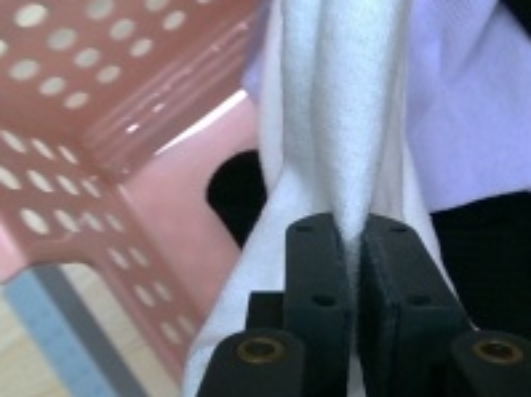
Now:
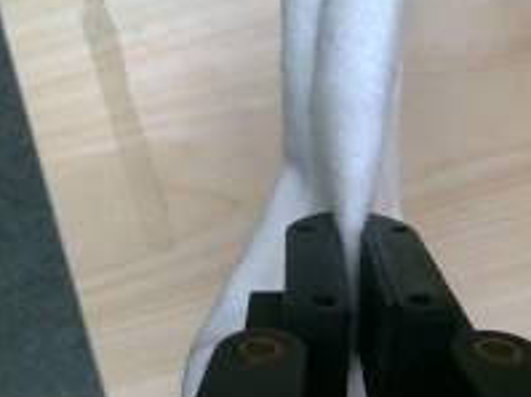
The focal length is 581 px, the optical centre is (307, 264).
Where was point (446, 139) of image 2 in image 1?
out of view
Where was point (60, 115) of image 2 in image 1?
out of view
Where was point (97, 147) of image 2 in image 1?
out of view
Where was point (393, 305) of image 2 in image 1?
on the gripper
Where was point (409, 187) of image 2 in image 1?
out of view
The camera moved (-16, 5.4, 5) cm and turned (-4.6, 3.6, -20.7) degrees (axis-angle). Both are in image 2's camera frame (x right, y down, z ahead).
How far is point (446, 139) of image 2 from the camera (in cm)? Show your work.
Same point in image 1: out of view, so can't triangulate
Depth by eye ~ 18.1 cm
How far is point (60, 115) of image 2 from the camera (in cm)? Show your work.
Same point in image 1: out of view, so can't triangulate
Depth by eye ~ 18.8 cm
